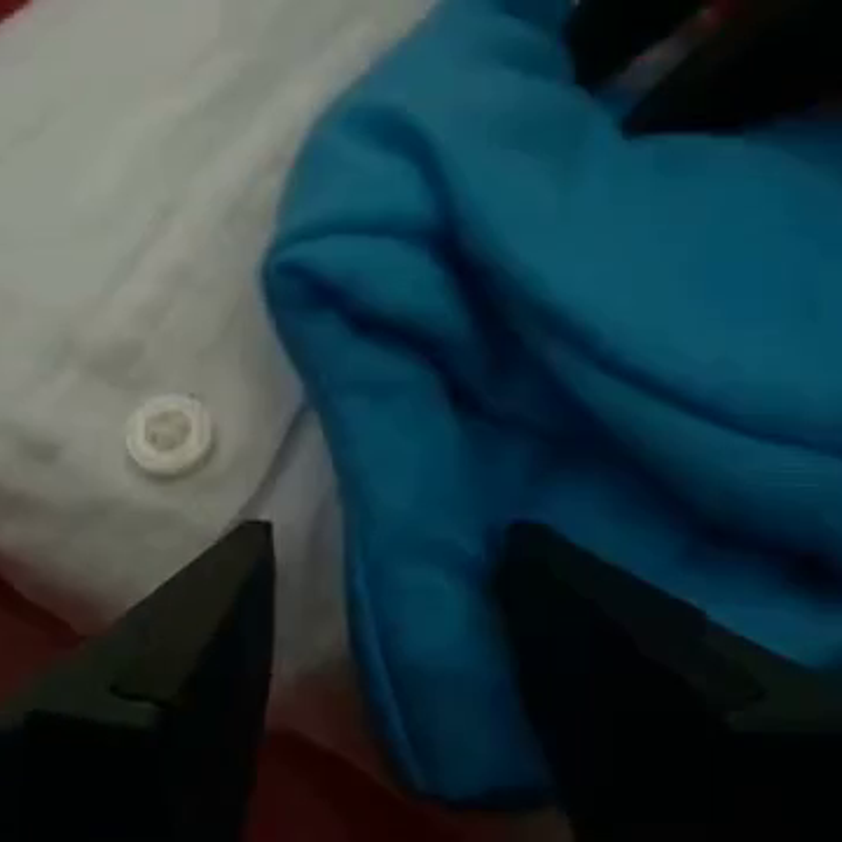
<question>How wide must the gripper open to fit around the button at column 169, row 433 in cm?</question>
<answer>1.3 cm.</answer>
<question>From where this photo was taken, how far away is the button at column 169, row 433?
[1] 21.3 cm
[2] 11.7 cm</question>
<answer>[2]</answer>
